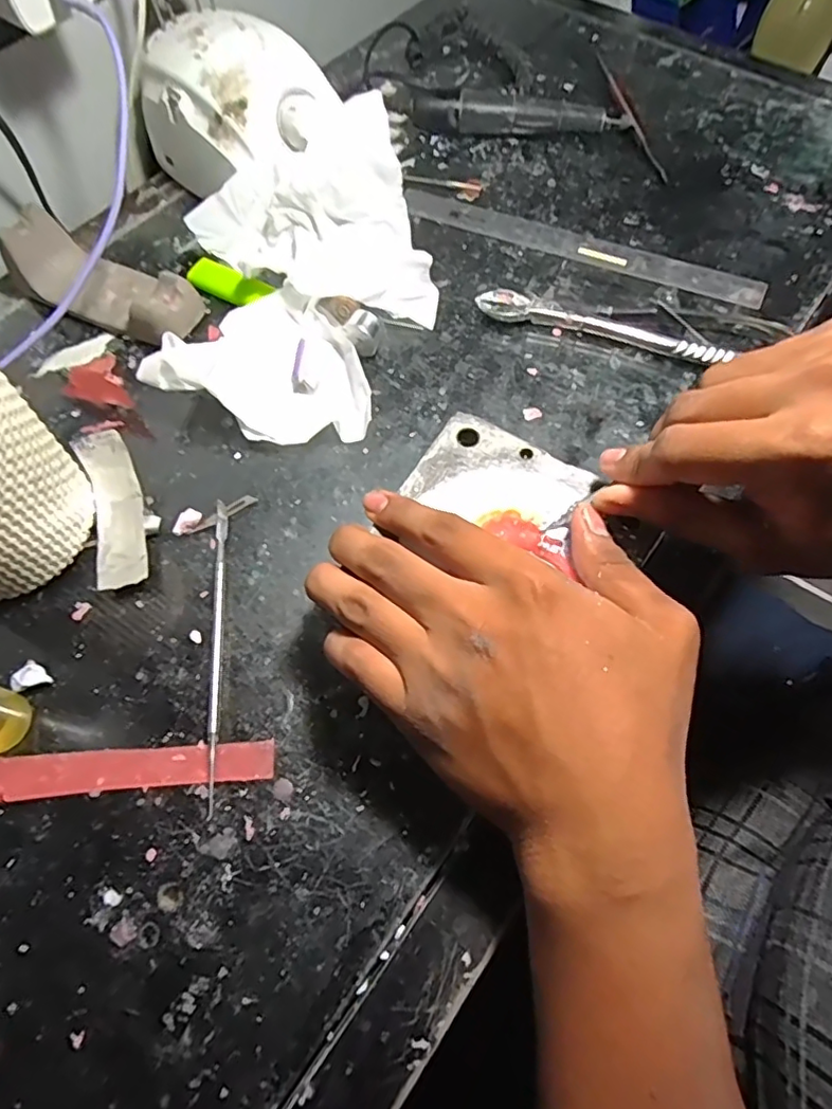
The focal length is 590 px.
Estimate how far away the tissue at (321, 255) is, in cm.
36.4
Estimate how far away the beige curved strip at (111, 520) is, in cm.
31.1
